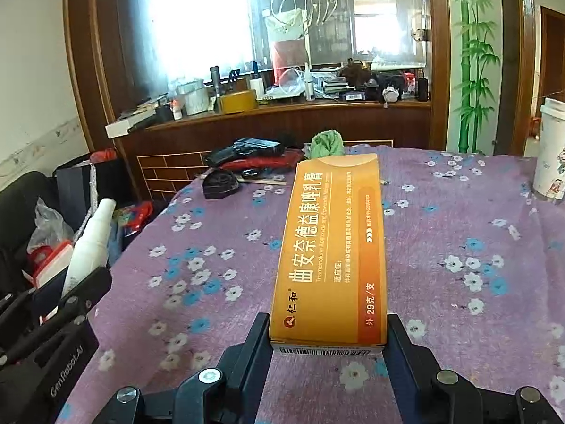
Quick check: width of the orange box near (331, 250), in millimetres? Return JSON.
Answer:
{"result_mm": 45}
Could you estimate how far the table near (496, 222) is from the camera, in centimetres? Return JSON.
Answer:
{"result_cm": 37.2}
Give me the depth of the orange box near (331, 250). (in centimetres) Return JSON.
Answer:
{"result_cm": 12.5}
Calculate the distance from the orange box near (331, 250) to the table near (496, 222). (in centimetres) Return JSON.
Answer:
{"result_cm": 35.3}
